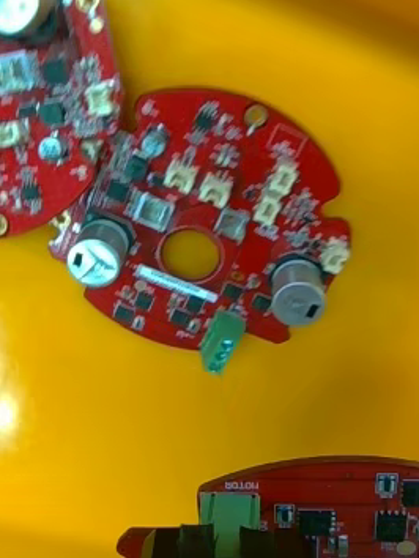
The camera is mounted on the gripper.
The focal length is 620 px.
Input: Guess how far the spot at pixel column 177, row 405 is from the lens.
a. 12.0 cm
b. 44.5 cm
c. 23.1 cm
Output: c
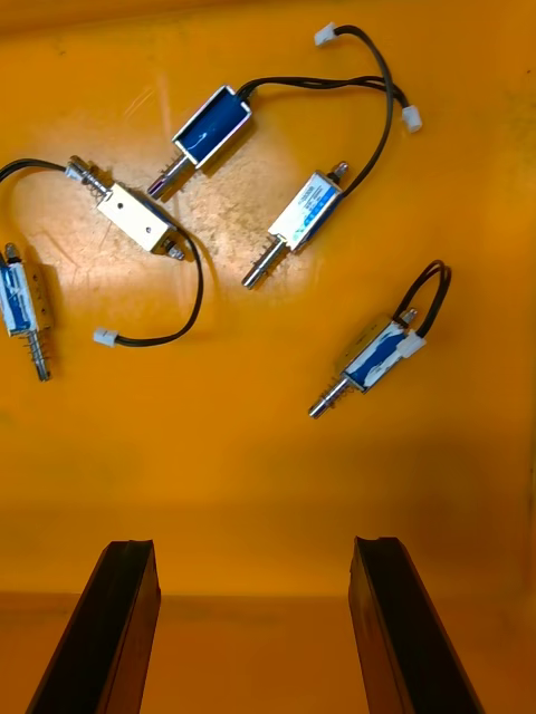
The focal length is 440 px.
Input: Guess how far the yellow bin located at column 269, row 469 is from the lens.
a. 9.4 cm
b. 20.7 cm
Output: b
